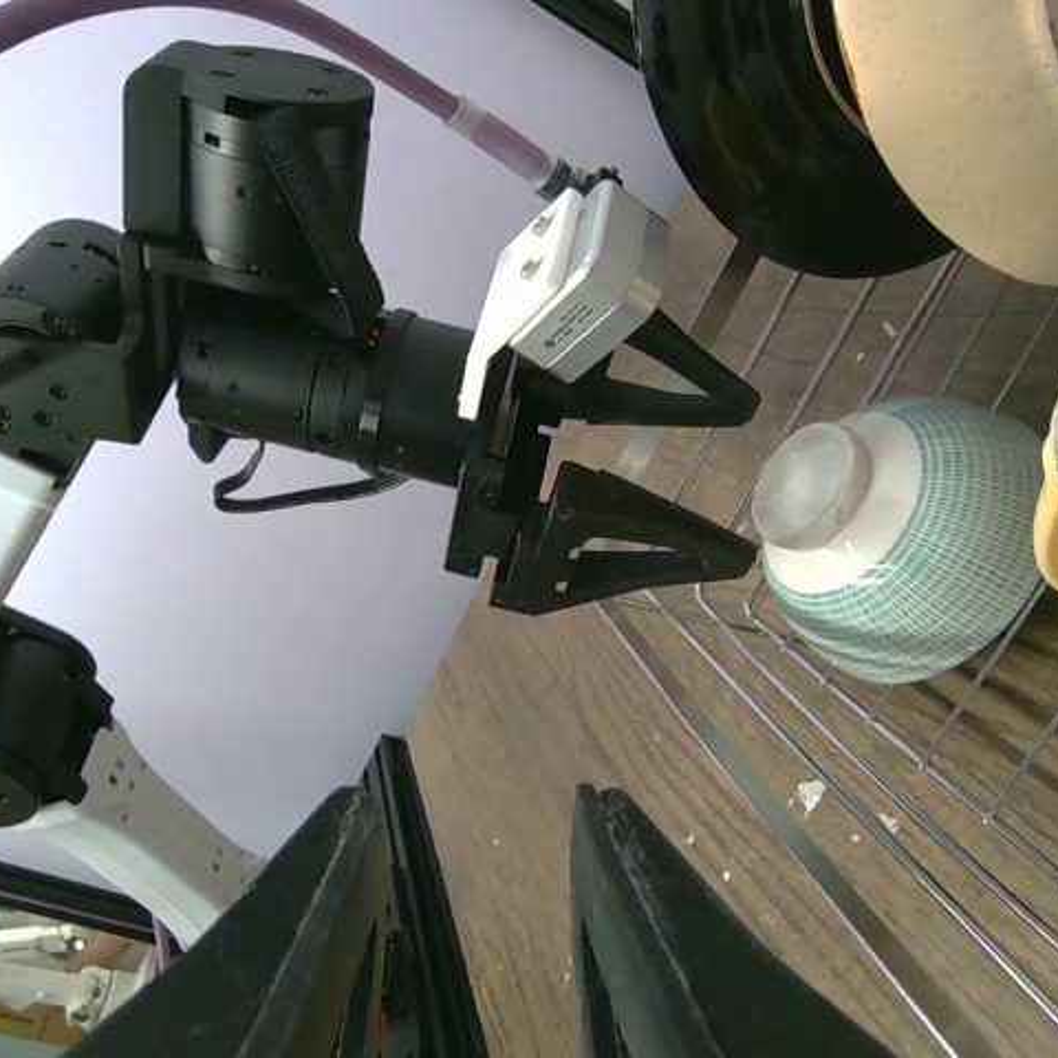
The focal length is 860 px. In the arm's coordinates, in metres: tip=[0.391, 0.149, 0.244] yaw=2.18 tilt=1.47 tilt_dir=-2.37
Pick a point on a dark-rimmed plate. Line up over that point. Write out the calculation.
Dark-rimmed plate: pixel (757, 111)
Spot straight below the gripper: right of the image
Error right in the image ~ 0.071 m (measured in the arm's xy plane; from this camera angle, the point appears left of the landing spot)
Error up in the image ~ 0.266 m
Image right, in the arm's axes = (cos(yaw), sin(yaw)) = (cos(2.18), sin(2.18)) = (-0.572, 0.820)
Image up, in the arm's axes = (-sin(yaw), cos(yaw)) = (-0.820, -0.572)
Move = error right * image right + error up * image up = 0.071 * (-0.572, 0.820) + 0.266 * (-0.820, -0.572) = (-0.259, -0.094) m
Target = tip + move = (0.391, 0.149) + (-0.259, -0.094) = (0.132, 0.055) m
Length of the move = sqrt((-0.259)**2 + (-0.094)**2) = 0.276 m
Already lined up (within 0.02 m)? 0.276 >= 0.02, so no
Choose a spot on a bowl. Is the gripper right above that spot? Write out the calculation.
Bowl: pixel (900, 543)
Spot straight below the gripper: right of the image
Error right in the image ~ -0.003 m
Error up in the image ~ 0.169 m
Image right, in the arm's axes = (cos(yaw), sin(yaw)) = (cos(2.18), sin(2.18)) = (-0.572, 0.820)
Image up, in the arm's axes = (-sin(yaw), cos(yaw)) = (-0.820, -0.572)
Move = error right * image right + error up * image up = -0.003 * (-0.572, 0.820) + 0.169 * (-0.820, -0.572) = (-0.137, -0.099) m
Target = tip + move = (0.391, 0.149) + (-0.137, -0.099) = (0.254, 0.050) m
Length of the move = sqrt((-0.137)**2 + (-0.099)**2) = 0.169 m
Lined up (within 0.02 m)? 0.169 >= 0.02, so no
